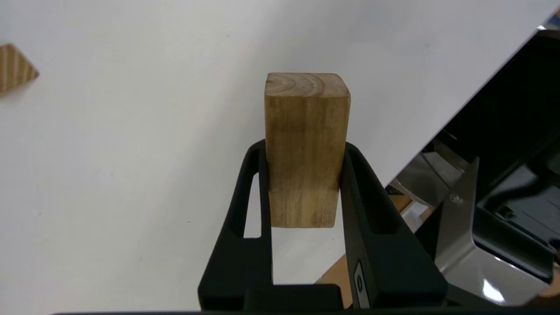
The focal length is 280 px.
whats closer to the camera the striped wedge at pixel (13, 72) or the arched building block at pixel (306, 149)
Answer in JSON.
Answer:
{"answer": "arched building block"}
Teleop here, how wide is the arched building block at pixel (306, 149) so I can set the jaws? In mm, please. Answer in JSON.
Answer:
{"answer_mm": 28}
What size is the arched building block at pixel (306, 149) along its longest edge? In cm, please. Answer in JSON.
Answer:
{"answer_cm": 6.4}
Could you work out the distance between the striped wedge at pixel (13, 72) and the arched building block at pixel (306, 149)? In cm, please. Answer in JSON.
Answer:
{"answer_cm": 23.4}
